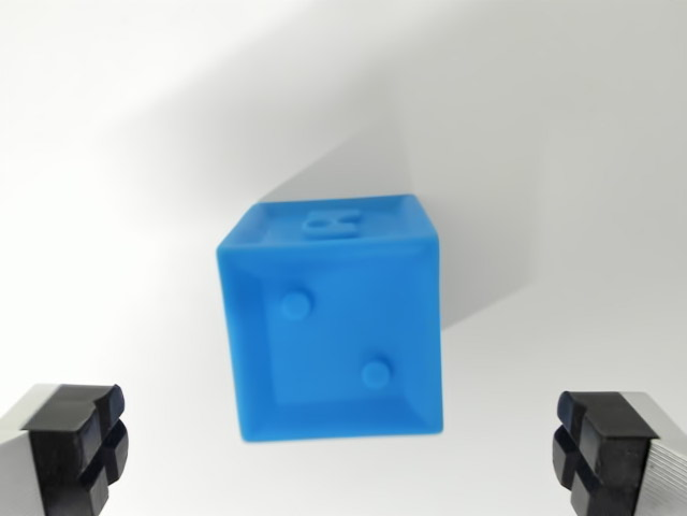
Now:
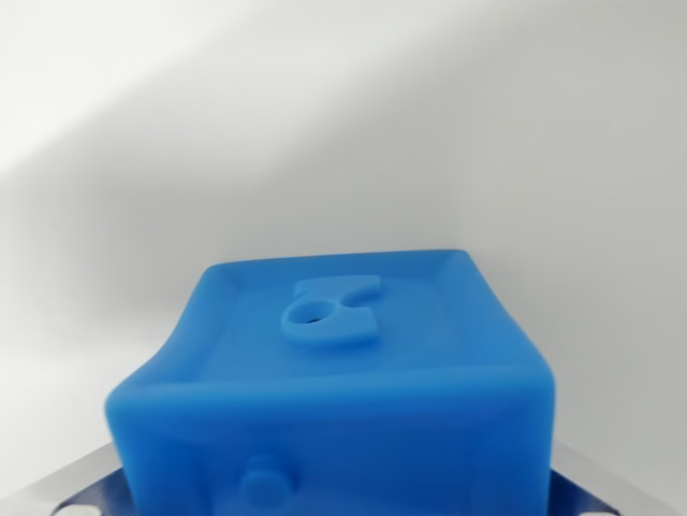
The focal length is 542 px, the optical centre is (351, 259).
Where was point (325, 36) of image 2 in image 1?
[324, 62]
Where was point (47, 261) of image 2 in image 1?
[150, 203]
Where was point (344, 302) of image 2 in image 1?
[338, 220]
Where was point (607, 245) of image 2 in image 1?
[502, 191]
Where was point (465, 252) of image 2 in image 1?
[414, 195]
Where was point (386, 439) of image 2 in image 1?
[357, 276]
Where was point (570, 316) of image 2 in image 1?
[481, 238]
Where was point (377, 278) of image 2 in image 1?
[357, 209]
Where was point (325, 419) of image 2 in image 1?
[325, 265]
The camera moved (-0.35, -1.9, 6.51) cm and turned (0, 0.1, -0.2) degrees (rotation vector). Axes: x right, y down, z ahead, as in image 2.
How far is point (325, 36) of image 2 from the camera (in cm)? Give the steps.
Same point in image 1: (324, 62)
Lens distortion: small
With the camera's turn undone = (324, 62) rotated by (0, -0.1, 0.2) degrees = (324, 62)
Shift in y = 62 - 36 = 26 px
Pixels from centre = 62 - 259 = -197 px
Depth = (focal length × move down - pixels from centre × move ahead) / shift = (542 × (-1.9) - (-197) × 6.51) / 26 = (-1029.8 - (-1282.47)) / 26 = 252.67 / 26 = 9.7 cm
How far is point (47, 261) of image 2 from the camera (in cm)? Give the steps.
Same point in image 1: (150, 203)
Lens distortion: small
With the camera's turn undone = (150, 203) rotated by (0, -0.1, 0.2) degrees = (149, 202)
Shift in x = 149 - 47 = 102 px
Pixels from centre = 149 - 351 = -202 px
Depth = (focal length × move right - pixels from centre × move ahead) / shift = (542 × (-0.35) - (-202) × 6.51) / 102 = (-189.7 - (-1315.02)) / 102 = 1125.32 / 102 = 11.0 cm
